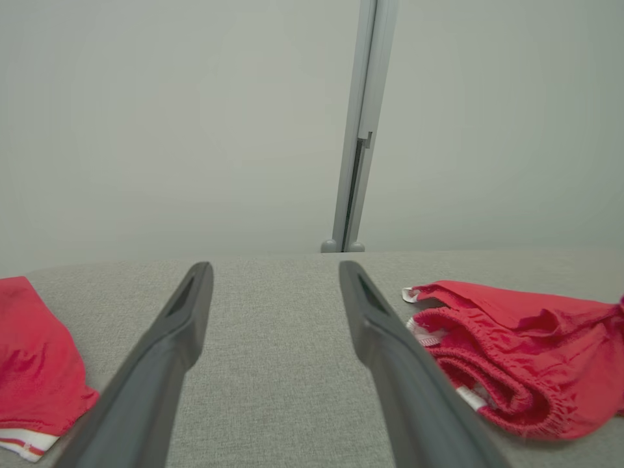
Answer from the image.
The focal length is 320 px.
Question: Depth of the spot at pixel (375, 108) from the viewer, in cm?
Answer: 69

Question: the spot at pixel (602, 366) further from lens than the spot at pixel (155, 171)
(Y/N)
Answer: N

Question: Where along the depth axis is the spot at pixel (366, 73), counting from the camera, in cm?
Answer: 67

Question: Could you check if the spot at pixel (573, 446) is closer to the camera than 14 centimeters? (Y/N)
Answer: N

Question: Give me the range from the camera to the spot at pixel (240, 370). Use cm.
Answer: 26

Question: Depth estimate for the spot at pixel (519, 360), please. Use cm.
Answer: 25

